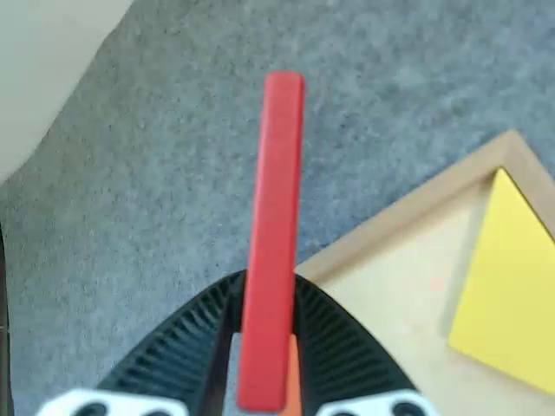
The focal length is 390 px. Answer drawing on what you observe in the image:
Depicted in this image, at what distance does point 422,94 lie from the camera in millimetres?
172

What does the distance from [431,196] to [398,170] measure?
2.3 cm

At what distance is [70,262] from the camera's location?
16.12 inches

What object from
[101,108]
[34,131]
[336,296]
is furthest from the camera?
[34,131]

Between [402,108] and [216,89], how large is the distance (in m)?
0.14

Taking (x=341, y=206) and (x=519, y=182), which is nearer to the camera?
(x=519, y=182)

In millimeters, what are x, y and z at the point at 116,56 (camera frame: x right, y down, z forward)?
(-160, -142, 367)

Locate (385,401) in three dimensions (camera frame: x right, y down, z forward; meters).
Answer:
(0.019, 0.039, 0.078)

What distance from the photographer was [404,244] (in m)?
0.17

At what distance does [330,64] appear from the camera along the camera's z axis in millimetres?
205

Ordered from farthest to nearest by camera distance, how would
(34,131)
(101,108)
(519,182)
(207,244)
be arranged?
(34,131), (101,108), (207,244), (519,182)

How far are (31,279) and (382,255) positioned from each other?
48.3 centimetres

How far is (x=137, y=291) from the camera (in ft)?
1.05

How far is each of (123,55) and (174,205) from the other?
0.542 feet

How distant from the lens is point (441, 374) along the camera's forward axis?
0.16 meters

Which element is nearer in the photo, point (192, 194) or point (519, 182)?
point (519, 182)

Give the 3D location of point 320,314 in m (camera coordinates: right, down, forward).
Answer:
(0.009, 0.029, 0.105)

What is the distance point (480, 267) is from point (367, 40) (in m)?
0.12

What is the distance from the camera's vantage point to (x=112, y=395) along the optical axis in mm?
75

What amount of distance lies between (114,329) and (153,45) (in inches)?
9.62

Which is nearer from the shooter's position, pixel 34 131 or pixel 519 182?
pixel 519 182

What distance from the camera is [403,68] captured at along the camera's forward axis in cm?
17.9

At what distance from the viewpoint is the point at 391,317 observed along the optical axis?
0.571 ft
